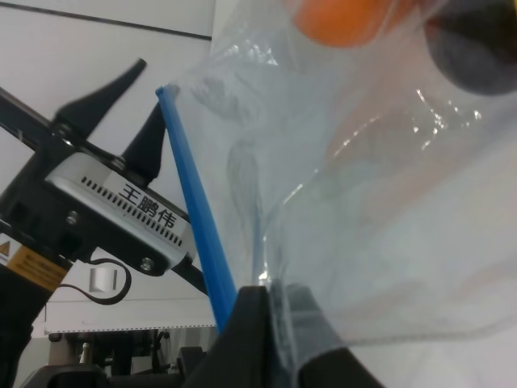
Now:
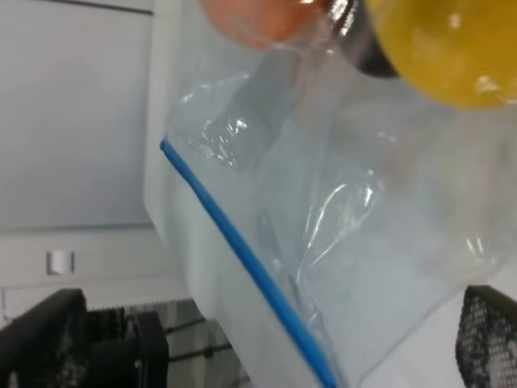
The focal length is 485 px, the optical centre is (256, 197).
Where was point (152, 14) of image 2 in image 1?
[213, 42]
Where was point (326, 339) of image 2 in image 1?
out of view
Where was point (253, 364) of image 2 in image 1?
out of view
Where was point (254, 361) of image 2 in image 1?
out of view
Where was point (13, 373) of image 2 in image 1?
on the gripper
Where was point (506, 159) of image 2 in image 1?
out of view
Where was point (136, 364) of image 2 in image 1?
out of view
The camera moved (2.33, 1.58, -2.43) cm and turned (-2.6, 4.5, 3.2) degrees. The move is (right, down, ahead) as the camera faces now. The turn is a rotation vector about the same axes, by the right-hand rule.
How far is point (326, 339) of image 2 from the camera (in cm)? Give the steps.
Same point in image 1: out of view, so can't triangulate
Estimated depth: about 32.0 cm
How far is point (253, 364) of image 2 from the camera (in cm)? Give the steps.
Same point in image 1: out of view, so can't triangulate
Estimated depth: about 43.7 cm
